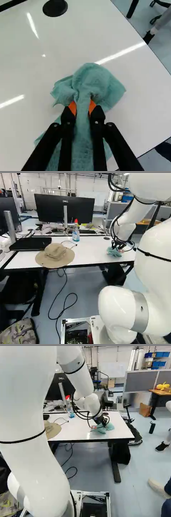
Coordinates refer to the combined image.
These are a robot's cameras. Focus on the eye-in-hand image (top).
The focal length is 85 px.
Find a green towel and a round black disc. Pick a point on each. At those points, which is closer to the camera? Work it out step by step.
Green towel: pixel (97, 78), depth ≈ 14.8 cm
Round black disc: pixel (55, 8), depth ≈ 29.3 cm
Comparison: 14.8 < 29.3
Closer: green towel
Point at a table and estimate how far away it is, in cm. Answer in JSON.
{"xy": [10, 75], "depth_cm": 23.9}
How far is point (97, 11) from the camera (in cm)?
28.7
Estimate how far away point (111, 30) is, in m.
0.267
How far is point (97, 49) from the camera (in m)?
0.252
